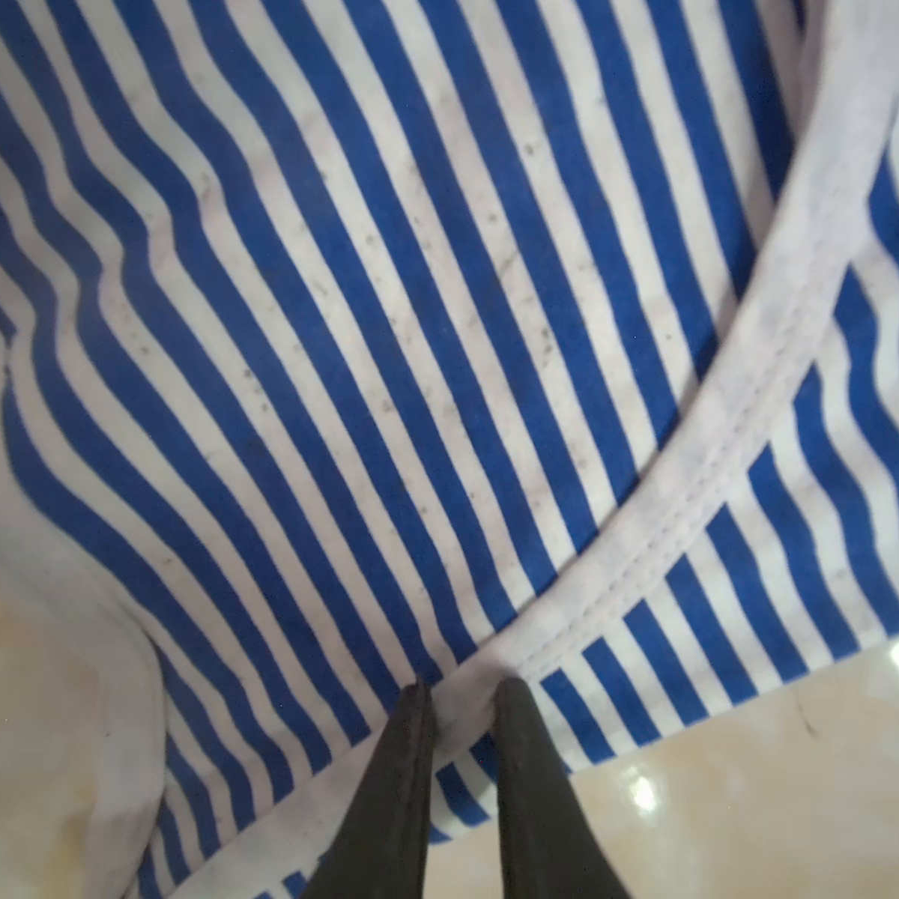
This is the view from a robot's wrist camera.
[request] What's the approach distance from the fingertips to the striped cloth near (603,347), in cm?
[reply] 1.7 cm
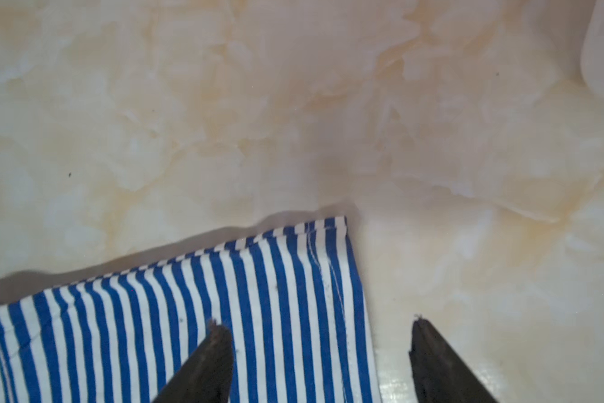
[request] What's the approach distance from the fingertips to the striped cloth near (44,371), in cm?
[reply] 3.3 cm
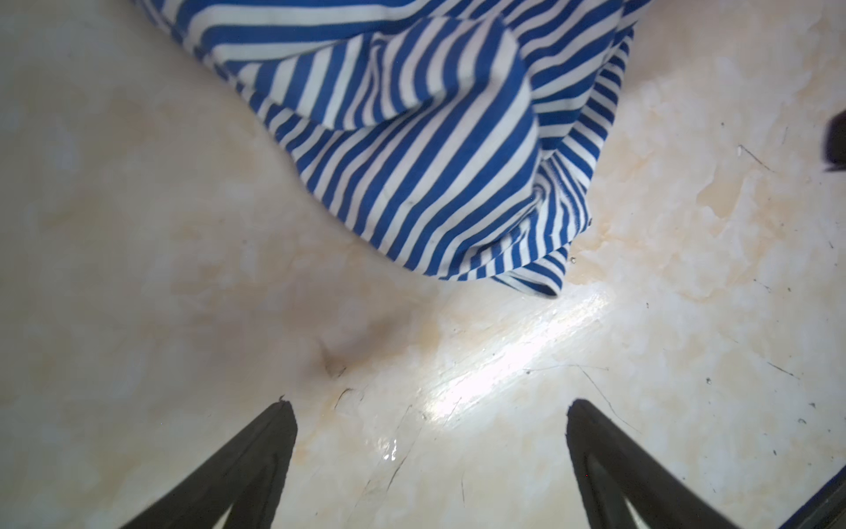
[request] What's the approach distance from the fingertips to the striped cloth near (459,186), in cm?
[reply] 4.8 cm
